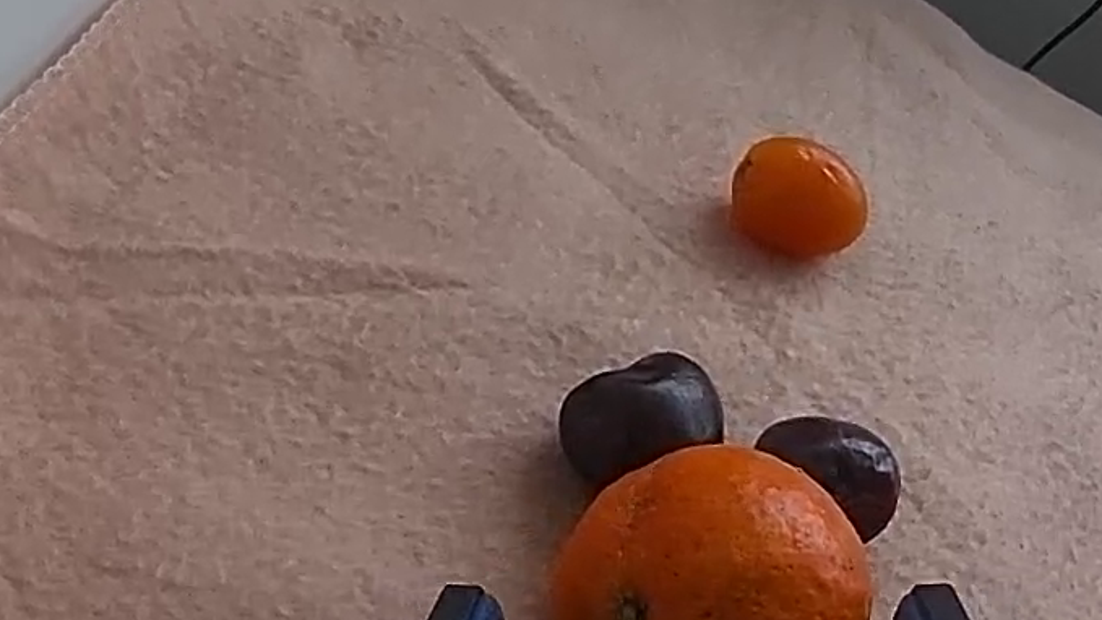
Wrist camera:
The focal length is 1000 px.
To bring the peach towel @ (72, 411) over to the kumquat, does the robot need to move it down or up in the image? Up
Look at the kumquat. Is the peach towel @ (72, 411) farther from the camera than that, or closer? Closer
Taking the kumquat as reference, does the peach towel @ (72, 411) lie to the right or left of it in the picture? Left
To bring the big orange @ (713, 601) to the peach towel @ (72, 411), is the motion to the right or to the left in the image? Left
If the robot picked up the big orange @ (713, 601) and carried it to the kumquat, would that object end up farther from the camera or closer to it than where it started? Farther
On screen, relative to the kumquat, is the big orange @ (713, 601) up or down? Down
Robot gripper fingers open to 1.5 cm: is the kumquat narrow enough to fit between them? No
